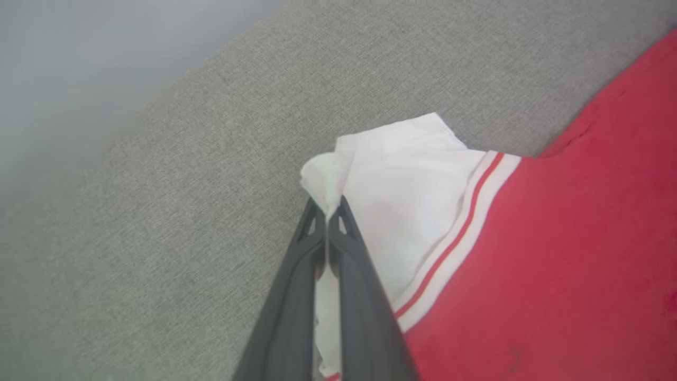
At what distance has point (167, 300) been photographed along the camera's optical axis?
0.496ft

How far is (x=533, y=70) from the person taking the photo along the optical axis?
0.615ft

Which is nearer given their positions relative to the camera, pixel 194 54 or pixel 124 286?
pixel 124 286

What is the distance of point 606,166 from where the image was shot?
0.546ft

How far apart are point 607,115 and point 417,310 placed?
191 mm

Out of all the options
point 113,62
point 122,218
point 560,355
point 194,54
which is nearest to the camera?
point 560,355

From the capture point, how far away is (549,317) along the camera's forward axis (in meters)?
0.14

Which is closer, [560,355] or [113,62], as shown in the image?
[560,355]

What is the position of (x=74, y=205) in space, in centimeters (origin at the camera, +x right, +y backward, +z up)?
(-18.7, -17.4, -1.7)

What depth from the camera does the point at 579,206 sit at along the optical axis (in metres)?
0.16

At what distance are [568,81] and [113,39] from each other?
416 mm

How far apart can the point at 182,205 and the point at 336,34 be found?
0.17 m

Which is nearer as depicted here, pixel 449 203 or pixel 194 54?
pixel 449 203

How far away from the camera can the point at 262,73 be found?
0.20 m

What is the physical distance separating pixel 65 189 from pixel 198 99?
116 millimetres

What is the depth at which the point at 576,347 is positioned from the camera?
14.1 cm

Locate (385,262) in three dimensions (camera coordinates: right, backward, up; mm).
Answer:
(28, -153, -48)

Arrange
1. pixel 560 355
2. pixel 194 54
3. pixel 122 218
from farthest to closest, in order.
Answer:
pixel 194 54 → pixel 122 218 → pixel 560 355

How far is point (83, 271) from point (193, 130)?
116 mm

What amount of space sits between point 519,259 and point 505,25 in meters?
0.18

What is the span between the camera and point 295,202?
0.540 ft

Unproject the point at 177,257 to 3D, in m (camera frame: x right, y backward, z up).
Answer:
(-0.101, -0.158, -0.047)

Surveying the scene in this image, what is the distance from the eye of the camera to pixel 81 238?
16.5cm
